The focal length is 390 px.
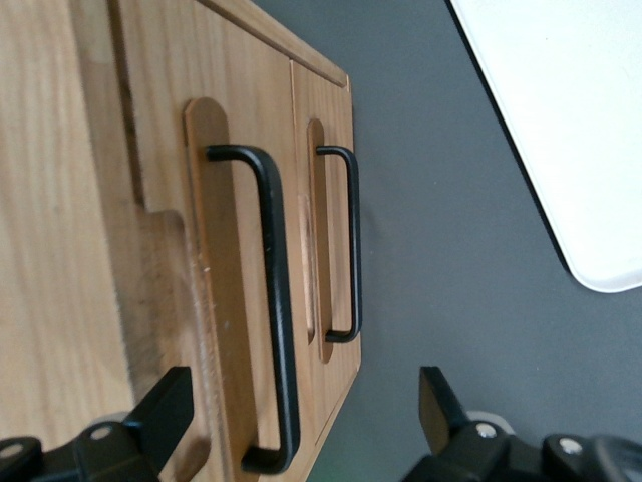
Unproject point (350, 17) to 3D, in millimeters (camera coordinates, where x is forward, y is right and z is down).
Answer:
(398, 26, -233)

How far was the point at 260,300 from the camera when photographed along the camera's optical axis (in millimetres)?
214

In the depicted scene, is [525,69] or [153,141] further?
[525,69]

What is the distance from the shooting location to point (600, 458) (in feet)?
0.279

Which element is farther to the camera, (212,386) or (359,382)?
(359,382)

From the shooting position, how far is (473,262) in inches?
16.09

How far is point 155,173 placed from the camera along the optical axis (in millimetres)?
147

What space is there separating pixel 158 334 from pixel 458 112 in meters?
0.347

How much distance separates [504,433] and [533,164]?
340mm

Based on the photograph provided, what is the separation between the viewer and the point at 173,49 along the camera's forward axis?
0.156 meters

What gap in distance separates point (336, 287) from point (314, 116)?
0.148 m

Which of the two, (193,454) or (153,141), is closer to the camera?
(153,141)

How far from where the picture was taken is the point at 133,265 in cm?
13.9

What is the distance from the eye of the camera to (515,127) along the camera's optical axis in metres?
0.369

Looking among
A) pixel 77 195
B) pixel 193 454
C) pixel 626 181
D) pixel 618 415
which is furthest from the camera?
pixel 618 415

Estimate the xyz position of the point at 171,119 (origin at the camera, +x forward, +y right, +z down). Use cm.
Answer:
(15.5, -6.2, -4.9)

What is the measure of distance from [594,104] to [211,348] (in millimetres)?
380

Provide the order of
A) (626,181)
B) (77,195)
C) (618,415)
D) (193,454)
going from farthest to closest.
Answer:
(618,415), (626,181), (193,454), (77,195)

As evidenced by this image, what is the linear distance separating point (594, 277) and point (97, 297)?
417 millimetres

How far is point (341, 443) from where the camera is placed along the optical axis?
51.1 cm

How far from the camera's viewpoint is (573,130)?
0.354m

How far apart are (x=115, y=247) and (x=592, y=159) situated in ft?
1.297

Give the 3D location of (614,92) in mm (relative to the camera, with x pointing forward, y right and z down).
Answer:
(338, 255, -131)
